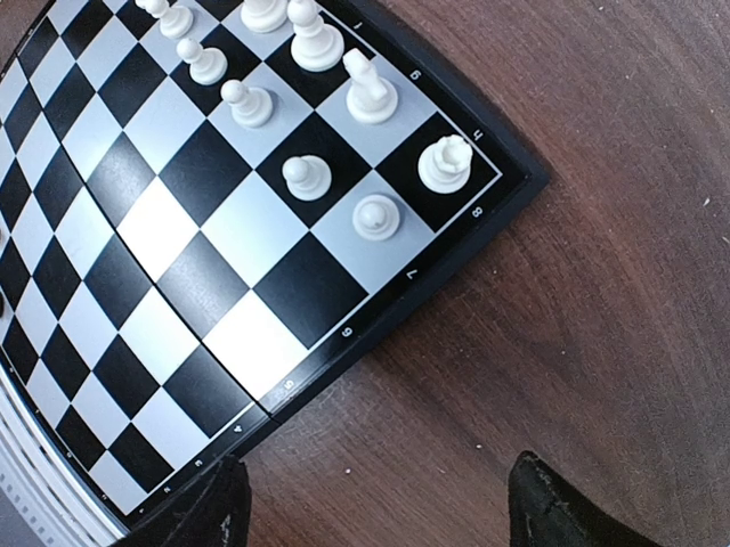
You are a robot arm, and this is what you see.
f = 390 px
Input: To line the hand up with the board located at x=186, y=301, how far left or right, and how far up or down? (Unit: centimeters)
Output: Left: 7.6 cm and up: 1.8 cm
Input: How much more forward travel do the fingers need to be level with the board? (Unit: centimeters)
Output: 6.3 cm
